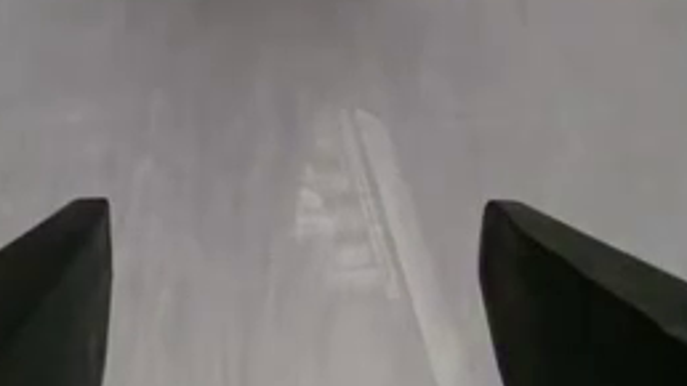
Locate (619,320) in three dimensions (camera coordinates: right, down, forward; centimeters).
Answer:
(2.3, 1.1, 8.2)

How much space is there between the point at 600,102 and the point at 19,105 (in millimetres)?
178

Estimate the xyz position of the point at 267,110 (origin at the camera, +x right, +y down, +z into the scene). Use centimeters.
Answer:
(-2.4, -2.5, 26.2)

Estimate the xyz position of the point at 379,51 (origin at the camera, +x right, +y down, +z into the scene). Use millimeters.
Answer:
(11, -46, 281)

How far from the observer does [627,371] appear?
81mm

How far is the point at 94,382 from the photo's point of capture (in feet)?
0.311

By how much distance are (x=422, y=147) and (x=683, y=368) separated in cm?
18.8

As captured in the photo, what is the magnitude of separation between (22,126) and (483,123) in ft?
0.453

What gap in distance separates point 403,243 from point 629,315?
0.159 m

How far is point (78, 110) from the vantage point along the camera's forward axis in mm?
254

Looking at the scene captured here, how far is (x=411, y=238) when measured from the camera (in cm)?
23.9

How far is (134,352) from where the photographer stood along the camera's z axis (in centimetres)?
21.0

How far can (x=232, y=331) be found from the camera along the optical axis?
8.54 inches

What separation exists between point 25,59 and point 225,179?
81 millimetres

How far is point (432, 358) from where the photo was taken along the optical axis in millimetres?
219

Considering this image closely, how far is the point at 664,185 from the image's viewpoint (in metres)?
0.260

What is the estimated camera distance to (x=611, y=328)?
83mm
